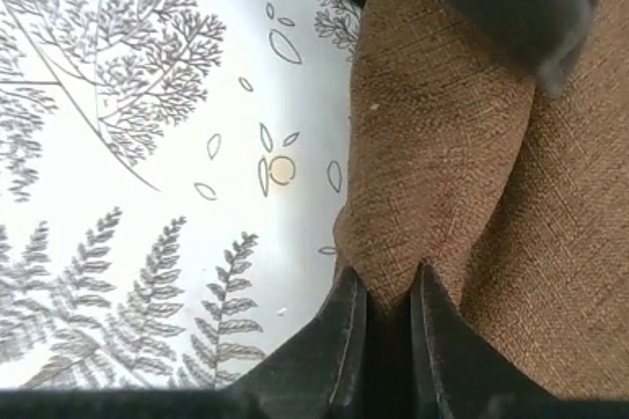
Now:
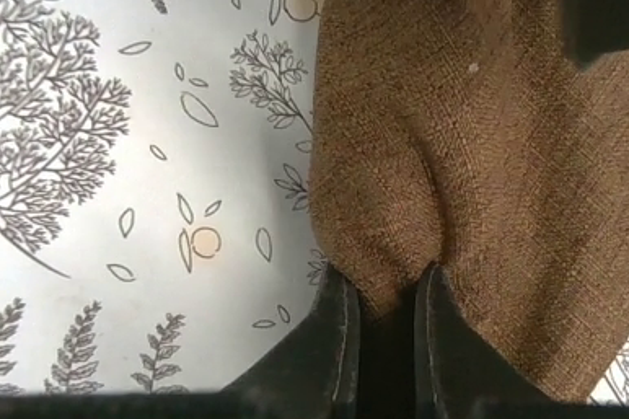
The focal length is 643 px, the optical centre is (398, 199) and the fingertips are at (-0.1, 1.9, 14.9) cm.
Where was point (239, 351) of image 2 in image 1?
[303, 272]
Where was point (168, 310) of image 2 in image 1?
[244, 229]
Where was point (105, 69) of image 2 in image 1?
[204, 5]
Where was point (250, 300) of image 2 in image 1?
[317, 227]
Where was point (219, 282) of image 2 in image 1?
[291, 208]
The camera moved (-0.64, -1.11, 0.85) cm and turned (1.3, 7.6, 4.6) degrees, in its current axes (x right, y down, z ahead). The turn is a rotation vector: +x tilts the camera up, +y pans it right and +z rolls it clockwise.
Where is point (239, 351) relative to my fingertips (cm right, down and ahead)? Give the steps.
Match in image 1: (303, 272)
Lens distortion: small
Without the rotation = (303, 272) rotated by (-1.3, -7.6, -4.6) degrees = (220, 300)
Shift in y = 300 − 351 = -51 px
Pixels from centre = 300 − 199 = 101 px
Depth = (focal length × move down − pixels from centre × move ahead) / shift = (643 × (-1.11) − 101 × 0.85) / (-51) = (-713.73 − 85.85) / (-51) = -799.58 / (-51) = 15.7 cm
Right of the camera = (x − centre x) × depth / focal length = (239 − 398) × 15.7 / 643 = -3.9 cm
Down from the camera = (y − centre y) × depth / focal length = (351 − 199) × 15.7 / 643 = 3.7 cm
From the fingertips = (right, down, depth) − fingertips = (-3.9, 3.7, 15.7) − (-0.1, 1.9, 14.9) = (-3.8, 1.8, 0.8) cm
Between the fingers? maybe
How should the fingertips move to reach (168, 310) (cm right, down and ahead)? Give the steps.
Match in image 1: (244, 229)
Lens distortion: small
Without the rotation = (244, 229) rotated by (-1.3, -7.6, -4.6) degrees = (154, 262)
Shift in y = 262 − 310 = -48 px
Pixels from centre = 262 − 199 = 63 px
Depth = (focal length × move down − pixels from centre × move ahead) / shift = (643 × (-1.11) − 63 × 0.85) / (-48) = (-713.73 − 53.55) / (-48) = -767.28 / (-48) = 16.0 cm
Right of the camera = (x − centre x) × depth / focal length = (168 − 398) × 16.0 / 643 = -5.7 cm
Down from the camera = (y − centre y) × depth / focal length = (310 − 199) × 16.0 / 643 = 2.8 cm
From the fingertips = (right, down, depth) − fingertips = (-5.7, 2.8, 16.0) − (-0.1, 1.9, 14.9) = (-5.6, 0.9, 1.1) cm
Between the fingers? no
